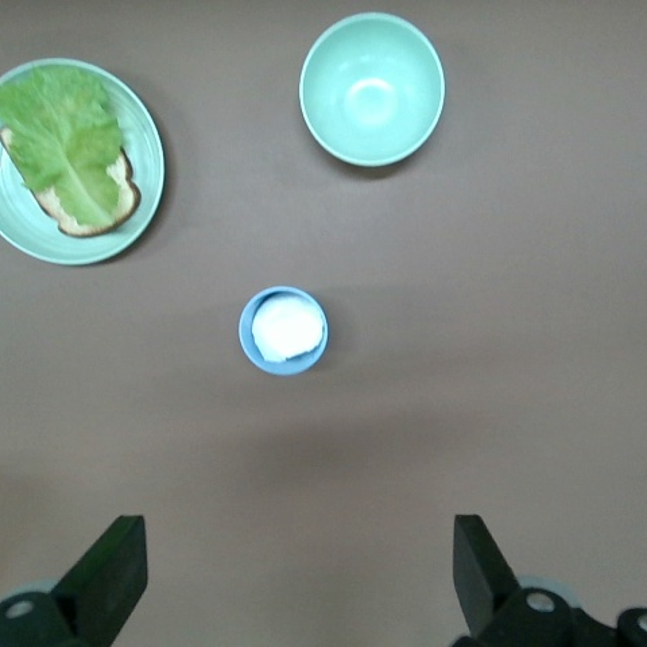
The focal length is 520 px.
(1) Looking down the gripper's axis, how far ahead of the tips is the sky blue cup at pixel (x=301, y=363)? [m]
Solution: Something like 0.362 m.
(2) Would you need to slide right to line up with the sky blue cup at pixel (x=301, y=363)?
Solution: No
